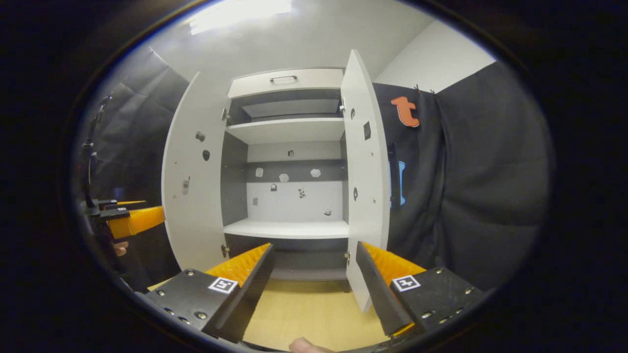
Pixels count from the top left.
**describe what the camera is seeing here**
A fisheye view of a white and grey cabinet with its doors open and mostly bare shelves, with black and orange gripper fingers in front and dark curtains on both sides.

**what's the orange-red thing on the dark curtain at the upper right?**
It's a shape that looks like a lowercase letter t.

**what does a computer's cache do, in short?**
Keeps frequently used data quickly accessible

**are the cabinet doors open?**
Yes, both doors are swung open.

**Measure the open shelves @ (287, 228) to the point at (424, 88), straight line. [cm] Tell me briefly.**
Roughly 152.8 cm in a straight line.

